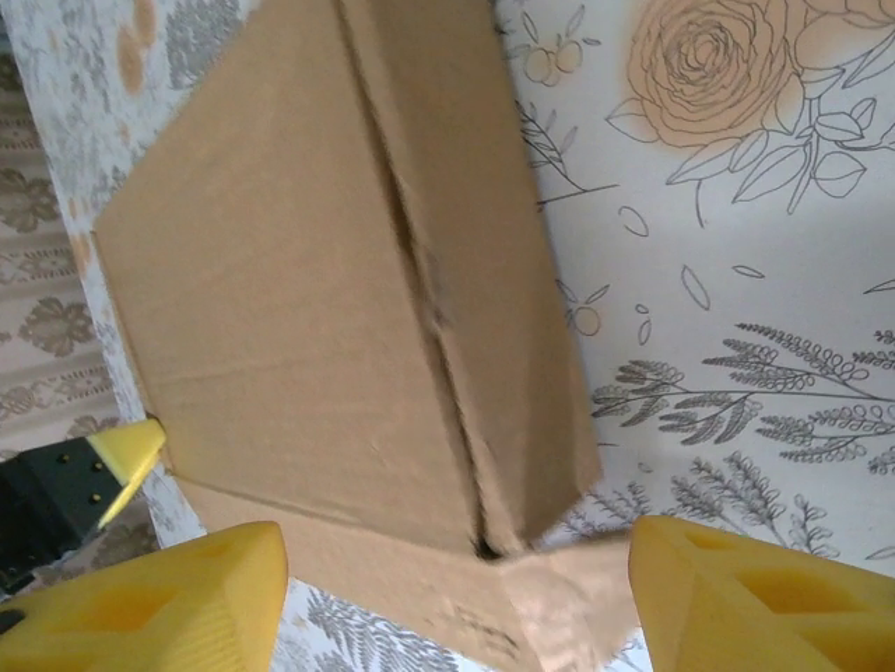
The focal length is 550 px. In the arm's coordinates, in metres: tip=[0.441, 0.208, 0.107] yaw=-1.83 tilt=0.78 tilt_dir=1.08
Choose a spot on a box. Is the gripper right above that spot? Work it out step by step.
Box: pixel (325, 251)
Spot straight below the gripper: (673, 394)
Error right in the picture ~ -0.074 m
Error up in the picture ~ 0.041 m
Picture right, in the arm's axes = (cos(yaw), sin(yaw)) = (cos(-1.83), sin(-1.83)) = (-0.256, -0.967)
Picture up, in the arm's axes = (-sin(yaw), cos(yaw)) = (0.967, -0.256)
Move = error right * picture right + error up * picture up = -0.074 * (-0.256, -0.967) + 0.041 * (0.967, -0.256) = (0.059, 0.061) m
Target = tip + move = (0.441, 0.208) + (0.059, 0.061) = (0.500, 0.269) m
Distance to move = sqrt(0.059**2 + 0.061**2) = 0.085 m
Lined up (within 0.02 m)? 0.085 >= 0.02, so no
